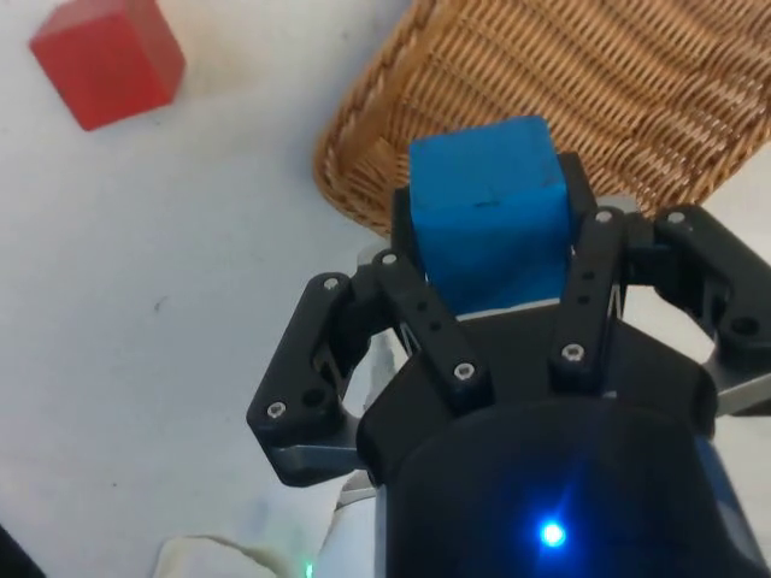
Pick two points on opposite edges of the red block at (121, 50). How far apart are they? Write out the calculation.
Actual size ~ 6.3 cm
Edges: (54, 84), (167, 28)
Size in the image = sqrt((167 - 54)**2 + (84 - 28)**2) = 126 px
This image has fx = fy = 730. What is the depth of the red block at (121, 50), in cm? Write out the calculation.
Depth = focal length * actual size / size in the image = 730 * 6.3 / 126 = 36.5 cm
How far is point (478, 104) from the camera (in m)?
0.407
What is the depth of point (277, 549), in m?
0.707
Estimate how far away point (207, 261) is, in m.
0.484
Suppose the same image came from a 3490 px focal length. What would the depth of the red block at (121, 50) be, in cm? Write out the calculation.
Depth = focal length * actual size / size in the image = 3490 * 6.3 / 126 = 174.5 cm
